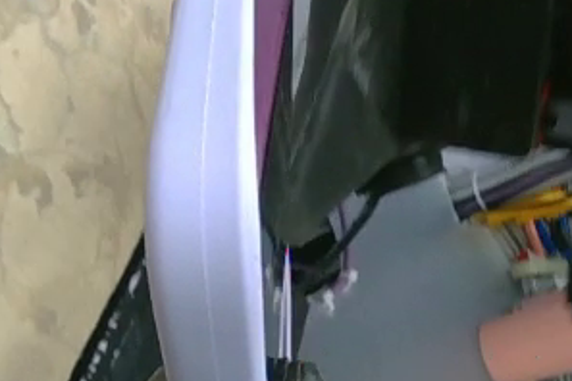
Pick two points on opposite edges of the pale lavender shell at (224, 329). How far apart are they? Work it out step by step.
Physical size ≈ 1.2 cm
Edges: (157, 330), (267, 329)
Size in the image = √((267 − 157)² + (330 − 329)²) = 110 px
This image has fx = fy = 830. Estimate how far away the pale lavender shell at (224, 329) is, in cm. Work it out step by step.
Depth = focal length × physical size ÷ size in the image = 830 × 1.2 ÷ 110 = 9.1 cm
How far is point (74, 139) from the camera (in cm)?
42.1
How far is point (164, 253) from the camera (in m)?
0.088
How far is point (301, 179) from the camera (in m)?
0.182
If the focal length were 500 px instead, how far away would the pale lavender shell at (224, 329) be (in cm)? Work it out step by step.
Depth = focal length × physical size ÷ size in the image = 500 × 1.2 ÷ 110 = 5.5 cm
